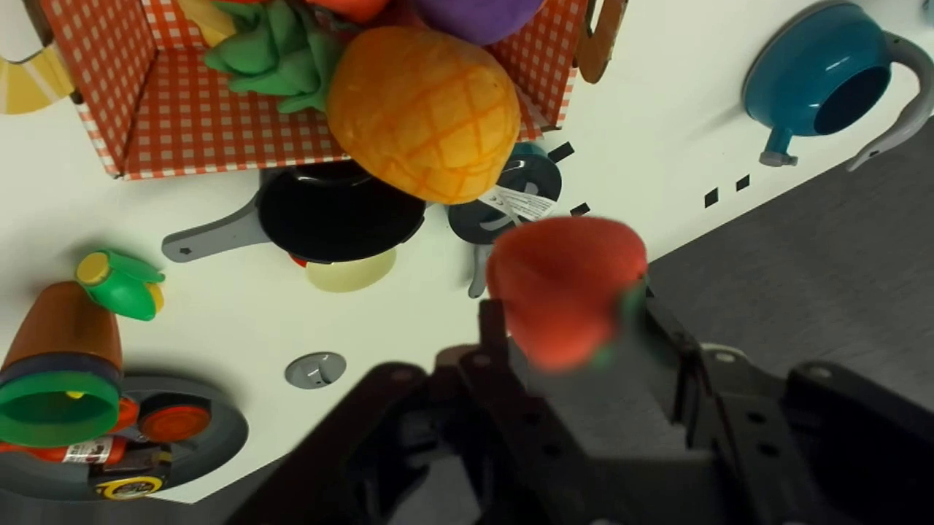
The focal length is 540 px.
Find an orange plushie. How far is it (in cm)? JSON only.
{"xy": [423, 100], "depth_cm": 24.3}
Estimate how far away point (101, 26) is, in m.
0.282
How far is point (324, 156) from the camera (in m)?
0.321
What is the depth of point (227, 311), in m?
0.537
